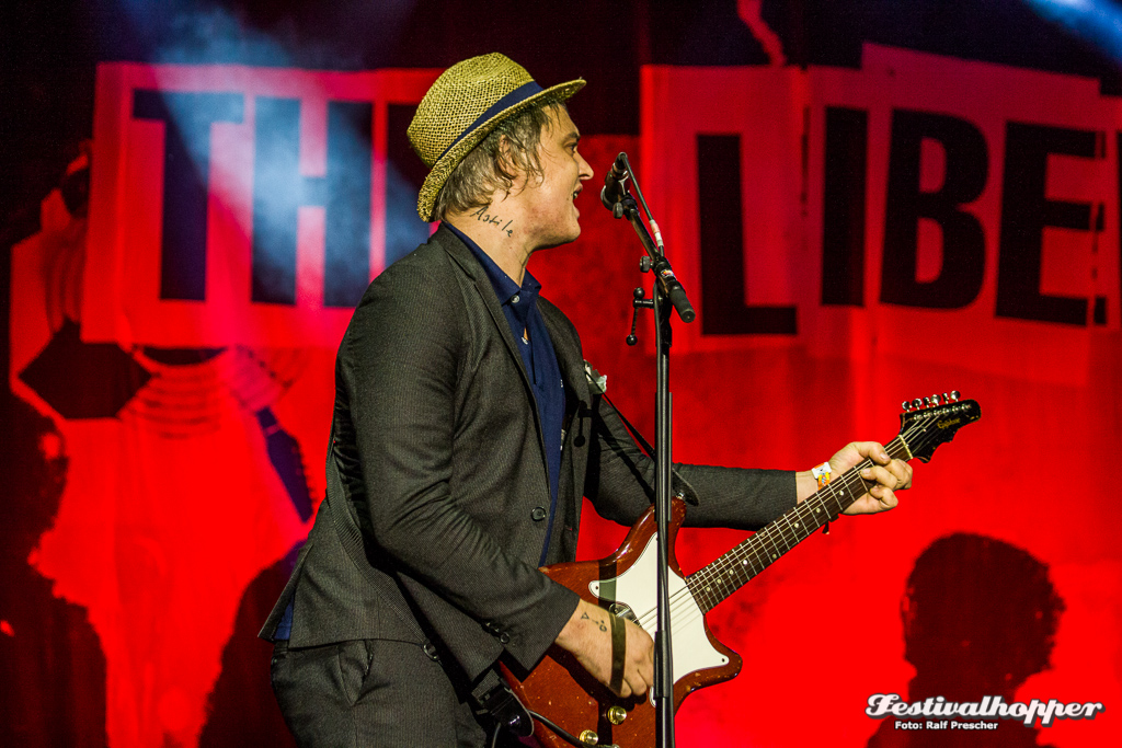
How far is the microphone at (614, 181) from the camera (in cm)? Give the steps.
Edges: (624, 152), (609, 209)
True size across the line of sight ≈ 8.7 cm
Apparent size = √((624 − 609)² + (209 − 152)²) = 59 px
Focal length ≈ 2860 px
Distance = focal length × true size ÷ apparent size = 2860 × 8.7 ÷ 59 = 421.7 cm
